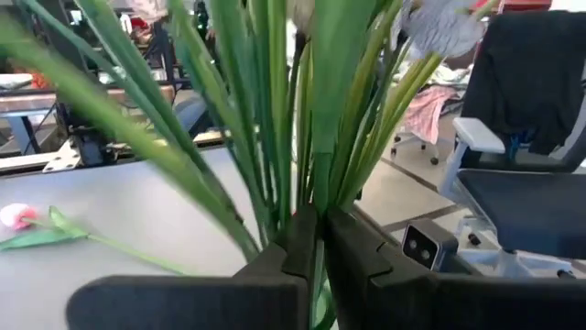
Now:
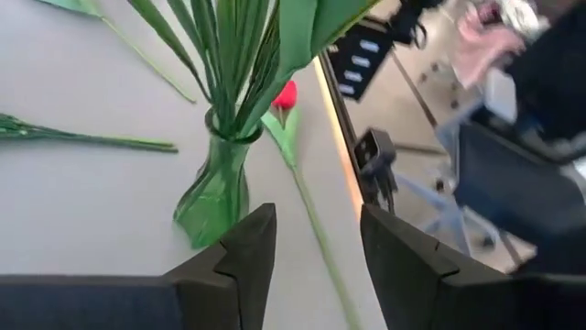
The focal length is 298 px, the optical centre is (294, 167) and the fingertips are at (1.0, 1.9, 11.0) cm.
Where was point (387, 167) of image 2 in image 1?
[455, 256]
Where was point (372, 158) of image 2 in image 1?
[434, 254]
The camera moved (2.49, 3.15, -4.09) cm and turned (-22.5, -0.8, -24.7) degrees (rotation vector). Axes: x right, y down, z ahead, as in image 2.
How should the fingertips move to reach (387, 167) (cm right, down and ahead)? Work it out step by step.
Match in image 1: (455, 256)
Lens distortion: small
Without the rotation = (455, 256) rotated by (22.5, 0.8, 24.7) degrees = (423, 196)
Parallax in x = 423 - 387 = 36 px
Pixels from centre = 423 - 294 = 129 px
Depth = (focal length * move right - pixels from centre * move ahead) / parallax = (298 * 2.49 - 129 * (-4.09)) / 36 = (742.02 - (-527.61)) / 36 = 1269.63 / 36 = 35.3 cm
Right of the camera = (x - centre x) * depth / focal length = (387 - 294) * 35.3 / 298 = 11.0 cm
Down from the camera = (y - centre y) * depth / focal length = (167 - 167) * 35.3 / 298 = 0.0 cm
From the fingertips = (right, down, depth) - fingertips = (11.0, 0.0, 35.3) - (1.0, 1.9, 11.0) = (10.0, -1.9, 24.3) cm
Would the fingertips close on that exact spot? no
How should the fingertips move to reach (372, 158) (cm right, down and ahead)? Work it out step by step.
Match in image 1: (434, 254)
Lens distortion: small
Without the rotation = (434, 254) rotated by (22.5, 0.8, 24.7) degrees = (407, 186)
Parallax in x = 407 - 372 = 35 px
Pixels from centre = 407 - 294 = 113 px
Depth = (focal length * move right - pixels from centre * move ahead) / parallax = (298 * 2.49 - 113 * (-4.09)) / 35 = (742.02 - (-462.17)) / 35 = 1204.19 / 35 = 34.4 cm
Right of the camera = (x - centre x) * depth / focal length = (372 - 294) * 34.4 / 298 = 9.0 cm
Down from the camera = (y - centre y) * depth / focal length = (158 - 167) * 34.4 / 298 = -1.0 cm
From the fingertips = (right, down, depth) - fingertips = (9.0, -1.0, 34.4) - (1.0, 1.9, 11.0) = (8.0, -2.9, 23.4) cm
Would the fingertips close on that exact spot? no
